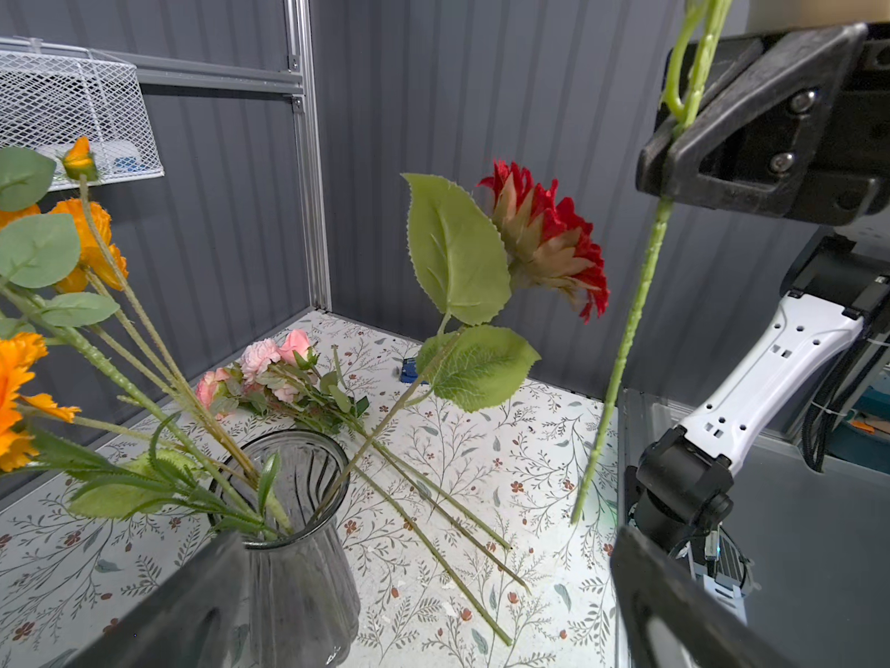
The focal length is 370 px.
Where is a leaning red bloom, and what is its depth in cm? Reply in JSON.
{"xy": [545, 244], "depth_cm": 19.7}
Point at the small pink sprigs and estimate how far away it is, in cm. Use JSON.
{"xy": [261, 358], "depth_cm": 57.9}
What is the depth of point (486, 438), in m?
0.612
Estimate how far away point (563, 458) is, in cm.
58.7
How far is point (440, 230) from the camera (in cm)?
21.9
